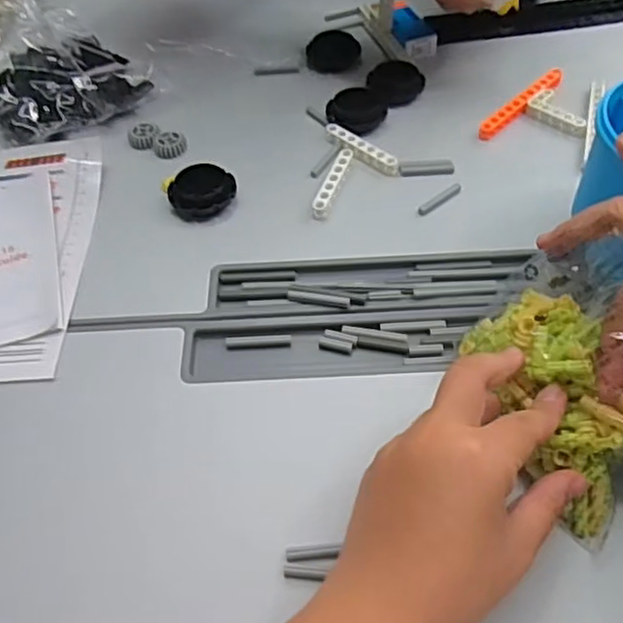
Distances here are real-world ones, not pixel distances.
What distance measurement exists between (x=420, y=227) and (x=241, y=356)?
0.158 meters

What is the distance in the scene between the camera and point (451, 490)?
249mm

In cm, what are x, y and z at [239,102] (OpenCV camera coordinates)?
(-5.9, -17.2, 53.3)

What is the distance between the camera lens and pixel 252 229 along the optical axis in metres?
0.449

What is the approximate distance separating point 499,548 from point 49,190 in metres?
0.385

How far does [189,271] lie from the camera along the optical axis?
425 mm

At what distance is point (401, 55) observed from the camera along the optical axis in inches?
22.17

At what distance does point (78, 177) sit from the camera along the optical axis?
0.477 m

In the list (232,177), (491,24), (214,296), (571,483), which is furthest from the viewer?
(491,24)

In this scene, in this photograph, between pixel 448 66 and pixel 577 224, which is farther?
pixel 448 66

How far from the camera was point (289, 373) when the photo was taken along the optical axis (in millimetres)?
387

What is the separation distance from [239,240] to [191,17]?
0.297 meters

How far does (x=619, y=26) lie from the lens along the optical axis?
594mm

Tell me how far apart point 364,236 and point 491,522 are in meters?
0.241

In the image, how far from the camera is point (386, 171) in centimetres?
47.8

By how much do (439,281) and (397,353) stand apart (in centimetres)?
6.0

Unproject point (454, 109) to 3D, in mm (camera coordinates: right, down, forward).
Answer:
(115, -161, 517)

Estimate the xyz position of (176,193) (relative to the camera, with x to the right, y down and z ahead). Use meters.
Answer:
(-0.095, -0.082, 0.453)

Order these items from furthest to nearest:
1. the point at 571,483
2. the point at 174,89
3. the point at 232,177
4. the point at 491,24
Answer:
the point at 491,24 → the point at 174,89 → the point at 232,177 → the point at 571,483

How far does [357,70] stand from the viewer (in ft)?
1.860

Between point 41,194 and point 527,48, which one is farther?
point 527,48

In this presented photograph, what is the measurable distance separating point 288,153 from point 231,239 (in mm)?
95

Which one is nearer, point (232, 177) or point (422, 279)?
point (422, 279)
